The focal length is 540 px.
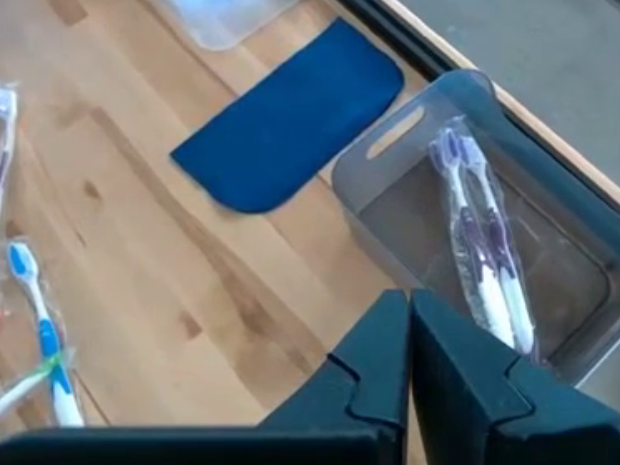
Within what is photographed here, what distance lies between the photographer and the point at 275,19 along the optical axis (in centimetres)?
50.2

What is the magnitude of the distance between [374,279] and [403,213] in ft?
0.187

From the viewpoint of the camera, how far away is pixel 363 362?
0.073 m

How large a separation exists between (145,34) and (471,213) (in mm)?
341

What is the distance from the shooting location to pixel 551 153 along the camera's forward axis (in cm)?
41.1

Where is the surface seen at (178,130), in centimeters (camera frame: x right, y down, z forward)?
(-10.9, -8.6, 46.8)

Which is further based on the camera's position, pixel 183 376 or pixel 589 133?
pixel 589 133

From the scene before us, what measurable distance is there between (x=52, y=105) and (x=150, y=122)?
0.091 meters

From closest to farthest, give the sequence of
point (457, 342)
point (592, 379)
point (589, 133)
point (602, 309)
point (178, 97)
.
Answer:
1. point (457, 342)
2. point (592, 379)
3. point (602, 309)
4. point (178, 97)
5. point (589, 133)

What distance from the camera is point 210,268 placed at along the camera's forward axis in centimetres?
42.0

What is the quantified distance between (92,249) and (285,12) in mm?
270

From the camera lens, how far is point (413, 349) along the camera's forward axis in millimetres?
89

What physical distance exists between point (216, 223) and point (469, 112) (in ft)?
0.688

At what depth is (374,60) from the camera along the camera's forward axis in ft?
1.538

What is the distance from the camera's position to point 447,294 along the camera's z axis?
389 millimetres

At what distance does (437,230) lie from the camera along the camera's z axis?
1.334 ft

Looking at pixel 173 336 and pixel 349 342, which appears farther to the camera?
pixel 173 336

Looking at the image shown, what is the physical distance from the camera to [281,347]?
0.391m

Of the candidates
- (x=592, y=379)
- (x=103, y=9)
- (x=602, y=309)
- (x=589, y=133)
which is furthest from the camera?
(x=589, y=133)

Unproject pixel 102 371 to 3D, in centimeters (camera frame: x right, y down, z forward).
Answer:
(-14.5, 9.8, 40.0)

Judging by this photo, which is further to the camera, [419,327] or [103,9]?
[103,9]

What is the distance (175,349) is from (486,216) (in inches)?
9.47

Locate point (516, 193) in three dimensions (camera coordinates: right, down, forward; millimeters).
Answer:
(160, -30, 405)
